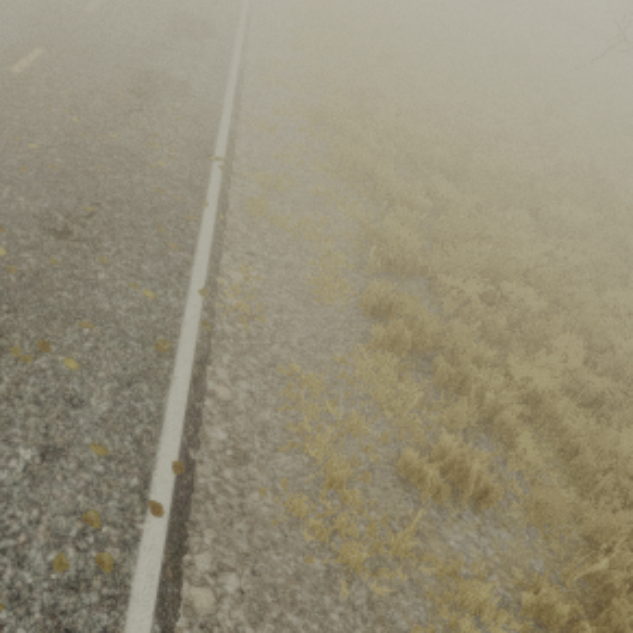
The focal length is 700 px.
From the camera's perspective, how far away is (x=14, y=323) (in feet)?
19.7

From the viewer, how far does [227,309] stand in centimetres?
761

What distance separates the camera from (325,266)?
924cm

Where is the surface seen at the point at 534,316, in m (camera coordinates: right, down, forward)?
(2.81, -0.09, 10.00)

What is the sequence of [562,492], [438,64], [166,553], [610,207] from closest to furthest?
1. [166,553]
2. [562,492]
3. [610,207]
4. [438,64]

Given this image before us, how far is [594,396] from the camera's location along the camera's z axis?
30.1 feet

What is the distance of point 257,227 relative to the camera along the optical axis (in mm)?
9532

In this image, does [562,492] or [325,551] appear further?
[562,492]

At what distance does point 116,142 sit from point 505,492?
21.8 ft

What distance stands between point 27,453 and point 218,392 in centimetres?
199

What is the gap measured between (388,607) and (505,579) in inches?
46.5

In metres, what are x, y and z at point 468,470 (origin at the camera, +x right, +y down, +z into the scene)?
(1.28, 1.30, 6.82)

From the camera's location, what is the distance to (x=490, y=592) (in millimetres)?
6113

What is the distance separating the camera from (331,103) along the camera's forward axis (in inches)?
547

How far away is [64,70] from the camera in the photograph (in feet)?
36.5

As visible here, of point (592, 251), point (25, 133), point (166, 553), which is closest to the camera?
point (166, 553)

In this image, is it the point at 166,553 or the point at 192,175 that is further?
the point at 192,175

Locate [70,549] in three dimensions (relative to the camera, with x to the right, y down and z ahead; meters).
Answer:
(-1.64, 1.50, 4.69)

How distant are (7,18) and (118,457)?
1089 centimetres

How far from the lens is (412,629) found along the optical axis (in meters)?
5.55

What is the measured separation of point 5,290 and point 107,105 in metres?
5.37

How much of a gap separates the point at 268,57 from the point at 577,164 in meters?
7.71
